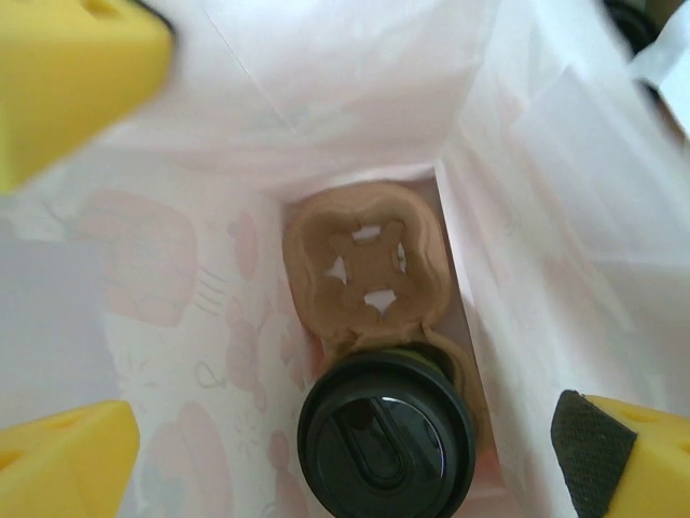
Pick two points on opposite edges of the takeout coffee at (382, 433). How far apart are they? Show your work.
True size ≈ 8.6 cm
Endpoints: (298, 433), (472, 433)
Size in the image = 472 - 298 = 174 px
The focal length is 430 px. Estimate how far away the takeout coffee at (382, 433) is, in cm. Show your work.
Depth = focal length × true size / size in the image = 430 × 8.6 / 174 = 21.3 cm
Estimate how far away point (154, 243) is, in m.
0.16
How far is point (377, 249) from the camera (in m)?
0.31
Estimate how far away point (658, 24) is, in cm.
27.6
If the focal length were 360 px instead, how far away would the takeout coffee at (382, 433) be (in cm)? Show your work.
Depth = focal length × true size / size in the image = 360 × 8.6 / 174 = 17.8 cm
